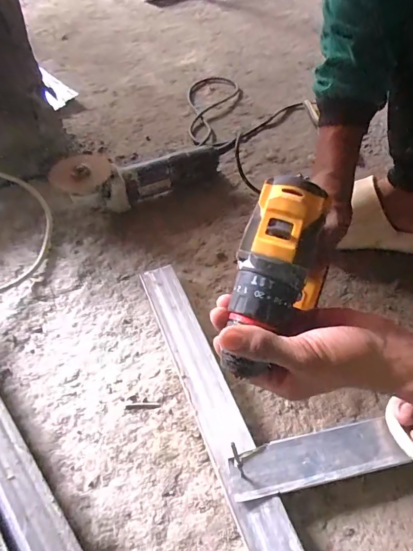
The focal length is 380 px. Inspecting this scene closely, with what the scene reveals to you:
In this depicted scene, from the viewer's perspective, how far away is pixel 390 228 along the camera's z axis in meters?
0.542

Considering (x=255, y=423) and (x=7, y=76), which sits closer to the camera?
(x=255, y=423)

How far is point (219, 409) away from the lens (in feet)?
1.375

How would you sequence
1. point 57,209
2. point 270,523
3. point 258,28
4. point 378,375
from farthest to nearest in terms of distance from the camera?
point 258,28 → point 57,209 → point 270,523 → point 378,375

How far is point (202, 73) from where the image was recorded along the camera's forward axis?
0.936 metres

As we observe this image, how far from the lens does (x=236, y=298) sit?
0.287m

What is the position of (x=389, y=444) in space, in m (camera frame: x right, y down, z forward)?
(0.192, 0.176, 0.387)

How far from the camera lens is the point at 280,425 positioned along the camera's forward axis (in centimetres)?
42.4

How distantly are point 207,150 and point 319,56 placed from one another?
1.933ft

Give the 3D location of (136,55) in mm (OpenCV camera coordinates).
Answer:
(-180, -575, 1027)

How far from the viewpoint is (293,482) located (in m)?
0.371

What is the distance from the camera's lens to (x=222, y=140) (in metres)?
0.750

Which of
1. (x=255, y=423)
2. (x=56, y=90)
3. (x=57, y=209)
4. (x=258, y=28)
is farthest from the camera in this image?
(x=258, y=28)

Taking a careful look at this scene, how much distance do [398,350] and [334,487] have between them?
0.205m

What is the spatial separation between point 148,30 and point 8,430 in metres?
1.108

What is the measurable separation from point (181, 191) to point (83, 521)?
0.470 metres

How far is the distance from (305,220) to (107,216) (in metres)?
0.432

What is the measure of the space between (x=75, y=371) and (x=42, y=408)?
0.052 metres

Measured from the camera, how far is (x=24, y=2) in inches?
49.56

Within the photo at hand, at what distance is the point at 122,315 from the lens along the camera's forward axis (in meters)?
0.526

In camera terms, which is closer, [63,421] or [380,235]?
[63,421]

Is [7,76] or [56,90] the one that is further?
[56,90]

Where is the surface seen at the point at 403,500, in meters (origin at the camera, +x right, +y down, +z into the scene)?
(0.201, 0.228, 0.375)
